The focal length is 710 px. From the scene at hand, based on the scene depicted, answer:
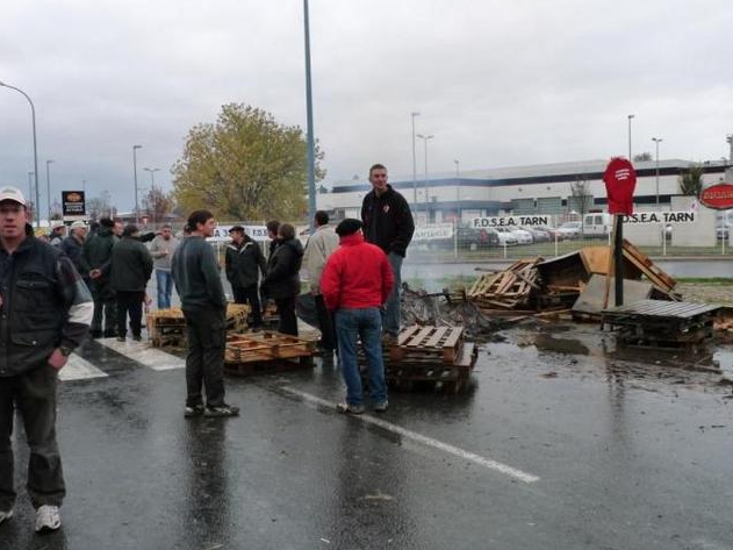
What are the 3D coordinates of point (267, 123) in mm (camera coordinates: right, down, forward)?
(-5416, -8282, 38745)

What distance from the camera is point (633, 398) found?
706cm

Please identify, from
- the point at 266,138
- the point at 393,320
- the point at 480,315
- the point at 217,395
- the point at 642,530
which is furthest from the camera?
the point at 266,138

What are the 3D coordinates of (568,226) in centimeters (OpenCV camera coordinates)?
(1065, -258, 3755)

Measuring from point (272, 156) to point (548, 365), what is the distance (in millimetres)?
31508

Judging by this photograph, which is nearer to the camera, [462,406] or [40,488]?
[40,488]

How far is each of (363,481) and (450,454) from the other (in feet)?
2.81

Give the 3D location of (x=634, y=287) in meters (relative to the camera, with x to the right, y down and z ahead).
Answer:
(4.41, 0.21, 11.74)

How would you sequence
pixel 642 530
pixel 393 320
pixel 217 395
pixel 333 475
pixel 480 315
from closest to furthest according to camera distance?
pixel 642 530 < pixel 333 475 < pixel 217 395 < pixel 393 320 < pixel 480 315

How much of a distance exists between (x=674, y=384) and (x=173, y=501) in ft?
17.9

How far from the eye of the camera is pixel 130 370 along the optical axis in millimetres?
8771

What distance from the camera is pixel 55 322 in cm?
415

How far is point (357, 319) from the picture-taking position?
260 inches

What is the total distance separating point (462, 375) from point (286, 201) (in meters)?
33.0

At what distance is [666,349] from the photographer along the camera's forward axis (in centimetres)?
955

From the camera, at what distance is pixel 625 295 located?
38.4 feet

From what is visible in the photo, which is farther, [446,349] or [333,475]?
[446,349]

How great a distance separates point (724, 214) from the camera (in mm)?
32585

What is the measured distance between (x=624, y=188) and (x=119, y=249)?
7.68 m

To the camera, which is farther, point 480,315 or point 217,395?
point 480,315

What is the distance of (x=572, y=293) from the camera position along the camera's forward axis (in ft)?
43.3

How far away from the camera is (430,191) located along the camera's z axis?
77.5m

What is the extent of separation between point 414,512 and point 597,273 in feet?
30.2
